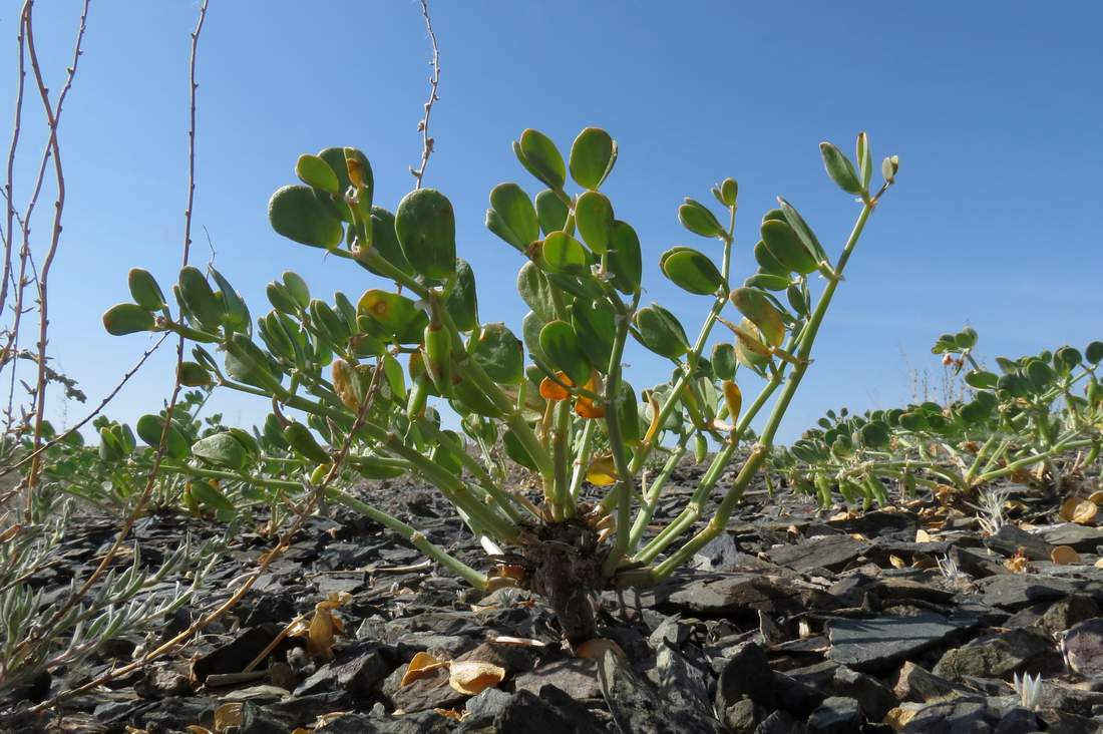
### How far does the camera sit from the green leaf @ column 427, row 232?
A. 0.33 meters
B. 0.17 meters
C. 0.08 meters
A.

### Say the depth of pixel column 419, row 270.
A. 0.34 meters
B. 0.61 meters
A.

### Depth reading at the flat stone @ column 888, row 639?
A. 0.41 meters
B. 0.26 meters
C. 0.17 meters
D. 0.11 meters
A.

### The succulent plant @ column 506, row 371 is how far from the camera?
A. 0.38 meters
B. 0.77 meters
A.

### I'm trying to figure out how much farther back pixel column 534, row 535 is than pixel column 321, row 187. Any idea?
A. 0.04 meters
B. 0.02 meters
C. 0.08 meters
C.

